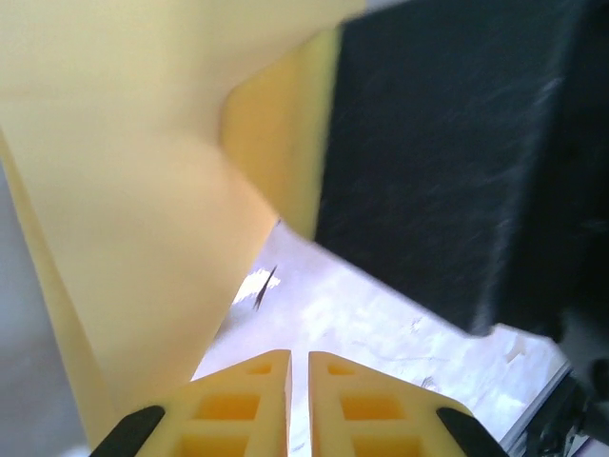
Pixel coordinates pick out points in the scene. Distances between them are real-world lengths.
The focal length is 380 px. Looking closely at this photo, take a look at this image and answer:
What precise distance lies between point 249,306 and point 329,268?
0.03 m

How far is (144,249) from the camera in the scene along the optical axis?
0.09m

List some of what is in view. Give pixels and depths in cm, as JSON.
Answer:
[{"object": "paper", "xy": [143, 190], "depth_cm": 8.3}]

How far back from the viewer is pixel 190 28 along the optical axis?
0.271 feet

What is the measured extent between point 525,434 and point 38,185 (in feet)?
1.23

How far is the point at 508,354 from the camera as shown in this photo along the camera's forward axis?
24.1cm

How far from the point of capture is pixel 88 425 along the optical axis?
0.09m

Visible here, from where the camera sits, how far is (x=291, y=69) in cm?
6.5

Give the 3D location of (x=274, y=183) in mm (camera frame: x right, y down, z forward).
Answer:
(-5, -10, 74)

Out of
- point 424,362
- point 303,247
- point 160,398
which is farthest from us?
point 424,362

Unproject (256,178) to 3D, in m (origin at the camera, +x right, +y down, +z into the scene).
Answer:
(-0.009, -0.011, 0.080)

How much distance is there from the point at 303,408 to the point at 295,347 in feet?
0.08

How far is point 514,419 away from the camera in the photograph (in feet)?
0.90

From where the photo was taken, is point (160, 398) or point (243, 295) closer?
point (160, 398)

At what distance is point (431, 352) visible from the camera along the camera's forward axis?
0.18 metres

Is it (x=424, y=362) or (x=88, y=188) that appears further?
(x=424, y=362)

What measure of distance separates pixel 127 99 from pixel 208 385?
0.198 feet

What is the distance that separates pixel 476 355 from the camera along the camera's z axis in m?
0.21
